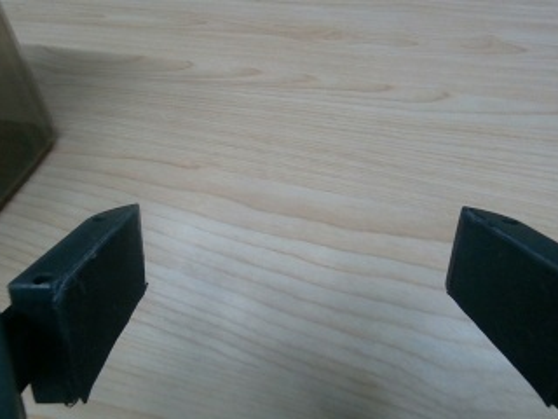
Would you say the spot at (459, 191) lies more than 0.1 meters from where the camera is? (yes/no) yes
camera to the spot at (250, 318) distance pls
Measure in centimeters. roughly 14.2 centimeters
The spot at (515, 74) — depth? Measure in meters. roughly 0.239 meters
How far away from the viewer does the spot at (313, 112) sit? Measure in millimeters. roughly 221 millimeters
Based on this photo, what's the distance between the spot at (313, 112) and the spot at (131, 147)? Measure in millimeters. roughly 105 millimeters
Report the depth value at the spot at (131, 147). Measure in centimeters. roughly 20.7 centimeters
